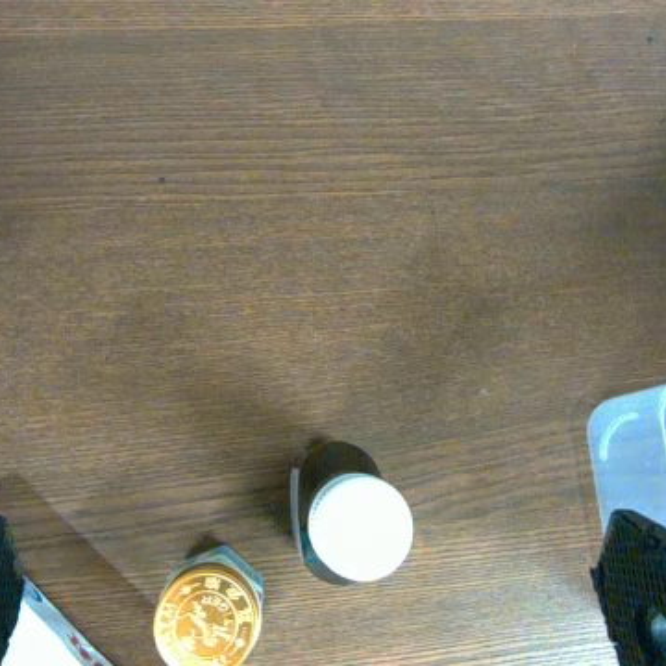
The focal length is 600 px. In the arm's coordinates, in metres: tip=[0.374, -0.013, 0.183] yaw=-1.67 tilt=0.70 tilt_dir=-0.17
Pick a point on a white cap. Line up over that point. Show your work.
White cap: pixel (359, 515)
Where the gripper would land: (285, 502)
Offset right in the image ~ 0.020 m
Offset up in the image ~ 0.000 m
Image right, in the arm's axes = (cos(yaw), sin(yaw)) = (cos(-1.67), sin(-1.67)) = (-0.099, -0.995)
Image up, in the arm's axes = (-sin(yaw), cos(yaw)) = (0.995, -0.099)
Move = offset right * image right + offset up * image up = 0.020 * (-0.099, -0.995) + 0.000 * (0.995, -0.099) = (-0.002, -0.020) m
Target = tip + move = (0.374, -0.013) + (-0.002, -0.020) = (0.372, -0.033) m
Length of the move = sqrt((-0.002)**2 + (-0.020)**2) = 0.02010 m
Lined up before the move (within 0.02 m)? 0.02010 >= 0.02, so no
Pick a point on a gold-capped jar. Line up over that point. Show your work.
Gold-capped jar: pixel (208, 622)
Where the gripper would land: (285, 502)
Offset right in the image ~ -0.028 m
Offset up in the image ~ -0.042 m
Image right, in the arm's axes = (cos(yaw), sin(yaw)) = (cos(-1.67), sin(-1.67)) = (-0.099, -0.995)
Image up, in the arm's axes = (-sin(yaw), cos(yaw)) = (0.995, -0.099)
Move = offset right * image right + offset up * image up = -0.028 * (-0.099, -0.995) + (-0.042) * (0.995, -0.099) = (-0.039, 0.032) m
Target = tip + move = (0.374, -0.013) + (-0.039, 0.032) = (0.335, 0.019) m
Length of the move = sqrt((-0.039)**2 + 0.032**2) = 0.050 m
Lined up before the move (within 0.02 m)? 0.050 >= 0.02, so no
